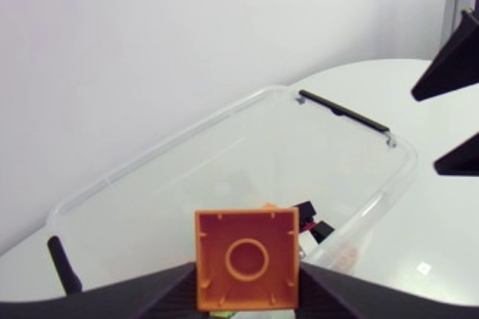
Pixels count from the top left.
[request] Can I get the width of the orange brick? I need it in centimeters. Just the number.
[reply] 3.2
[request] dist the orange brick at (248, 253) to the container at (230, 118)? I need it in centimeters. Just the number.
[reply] 24.7
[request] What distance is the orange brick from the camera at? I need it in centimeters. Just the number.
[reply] 10.2
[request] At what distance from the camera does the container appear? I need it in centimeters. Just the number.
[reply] 33.2
